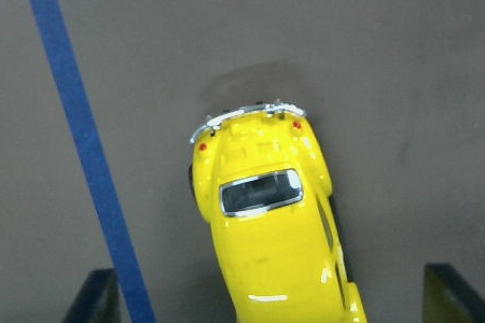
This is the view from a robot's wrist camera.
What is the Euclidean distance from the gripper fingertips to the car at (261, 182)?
3 centimetres
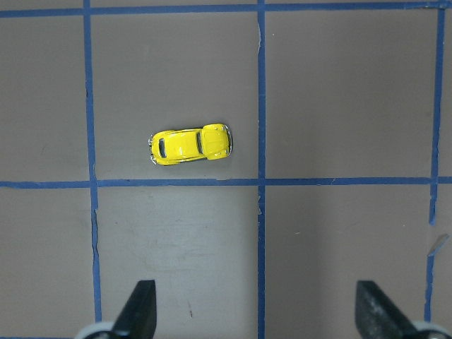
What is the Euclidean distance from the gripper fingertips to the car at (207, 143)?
29 centimetres
